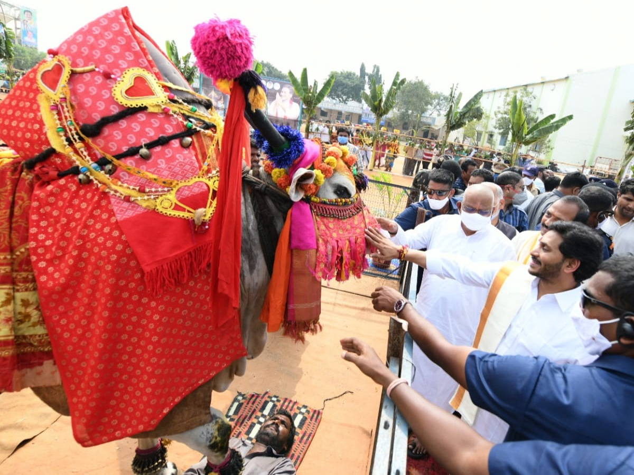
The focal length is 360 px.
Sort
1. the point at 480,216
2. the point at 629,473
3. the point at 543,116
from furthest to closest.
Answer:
the point at 543,116, the point at 480,216, the point at 629,473

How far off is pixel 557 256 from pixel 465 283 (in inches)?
30.3

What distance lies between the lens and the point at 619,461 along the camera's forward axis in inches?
40.5

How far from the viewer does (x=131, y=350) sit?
1.91m

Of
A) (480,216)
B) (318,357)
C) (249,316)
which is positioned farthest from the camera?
(318,357)

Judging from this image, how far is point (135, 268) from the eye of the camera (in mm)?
1870

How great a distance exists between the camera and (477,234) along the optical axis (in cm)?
341

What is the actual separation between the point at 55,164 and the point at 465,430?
2300 millimetres

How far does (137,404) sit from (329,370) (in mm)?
3293

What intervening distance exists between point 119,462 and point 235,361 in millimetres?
1929

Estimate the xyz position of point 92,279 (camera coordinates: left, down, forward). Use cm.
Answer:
(113, 21, 183)

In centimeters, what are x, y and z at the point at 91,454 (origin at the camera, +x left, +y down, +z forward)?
(206, 199, 332)

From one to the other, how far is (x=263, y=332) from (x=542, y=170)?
1607 centimetres

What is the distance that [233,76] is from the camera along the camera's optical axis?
164 centimetres

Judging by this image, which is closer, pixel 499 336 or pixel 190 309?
pixel 190 309

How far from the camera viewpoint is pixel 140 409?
193 centimetres

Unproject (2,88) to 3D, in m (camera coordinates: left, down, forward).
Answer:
(17.28, -8.21, 19.95)

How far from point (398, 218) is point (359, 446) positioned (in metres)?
2.83

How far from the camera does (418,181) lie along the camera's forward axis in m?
7.55

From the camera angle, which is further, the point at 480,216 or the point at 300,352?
the point at 300,352

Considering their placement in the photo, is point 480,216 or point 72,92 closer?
point 72,92

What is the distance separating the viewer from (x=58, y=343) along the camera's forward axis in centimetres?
186

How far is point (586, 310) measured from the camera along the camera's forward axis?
5.27 ft
